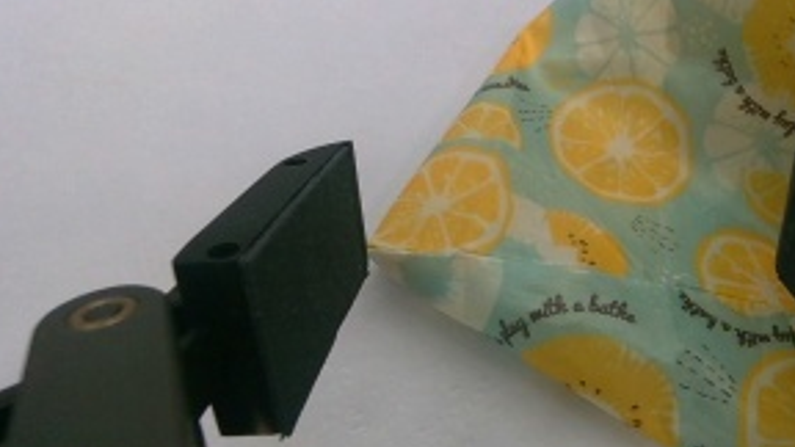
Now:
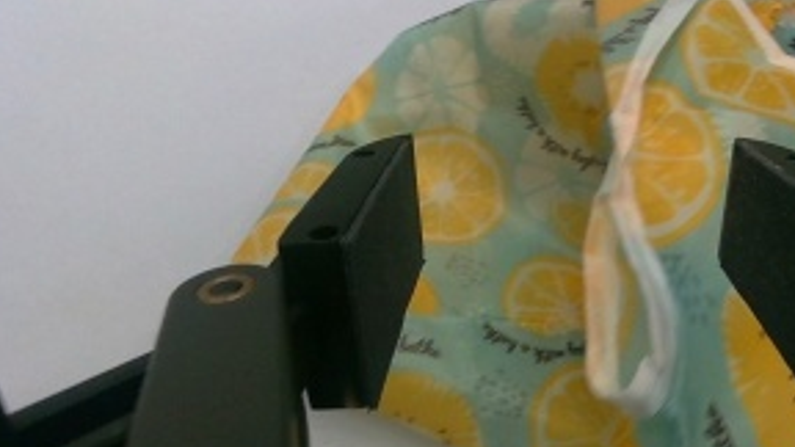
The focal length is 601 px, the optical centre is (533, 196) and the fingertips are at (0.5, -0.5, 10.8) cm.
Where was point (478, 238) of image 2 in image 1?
[663, 201]
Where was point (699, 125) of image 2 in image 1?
out of view
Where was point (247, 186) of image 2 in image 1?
[408, 125]
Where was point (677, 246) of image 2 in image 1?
out of view
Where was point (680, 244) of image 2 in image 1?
out of view
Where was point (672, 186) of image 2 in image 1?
out of view
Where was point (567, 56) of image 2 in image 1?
out of view
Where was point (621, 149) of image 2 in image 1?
out of view
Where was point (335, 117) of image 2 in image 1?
[507, 58]
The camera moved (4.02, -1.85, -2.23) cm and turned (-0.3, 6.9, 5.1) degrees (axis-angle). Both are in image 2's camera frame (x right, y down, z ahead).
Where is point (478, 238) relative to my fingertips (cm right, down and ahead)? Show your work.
Same point in image 1: (663, 201)
Lens distortion: small
Corrected for the turn = (663, 201) rotated by (0.3, -6.9, -5.1) degrees = (589, 190)
Parallax in x = 589 - 478 = 111 px
Pixels from centre = 589 - 533 = 56 px
Depth = (focal length * move right - pixels from centre * move ahead) / parallax = (601 * 4.02 - 56 * (-2.23)) / 111 = (2416.02 - (-124.88)) / 111 = 2540.9 / 111 = 22.9 cm
Right of the camera = (x - centre x) * depth / focal length = (478 - 533) * 22.9 / 601 = -2.1 cm
Down from the camera = (y - centre y) * depth / focal length = (238 - 196) * 22.9 / 601 = 1.6 cm
From the fingertips = (right, down, depth) - fingertips = (-2.1, 1.6, 22.9) - (0.5, -0.5, 10.8) = (-2.6, 2.1, 12.1) cm
If I closed now, would that point be between the fingertips? no
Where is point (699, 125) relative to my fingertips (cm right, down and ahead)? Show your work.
Same point in image 1: out of view, so can't triangulate
Depth by eye ~ 15.0 cm
Right of the camera = (x - centre x) * depth / focal length = (699 - 533) * 15.0 / 601 = 4.1 cm
Down from the camera = (y - centre y) * depth / focal length = (125 - 196) * 15.0 / 601 = -1.8 cm
From the fingertips = (right, down, depth) - fingertips = (4.1, -1.8, 15.0) - (0.5, -0.5, 10.8) = (3.6, -1.3, 4.2) cm
If I closed now, would that point be between the fingertips? no
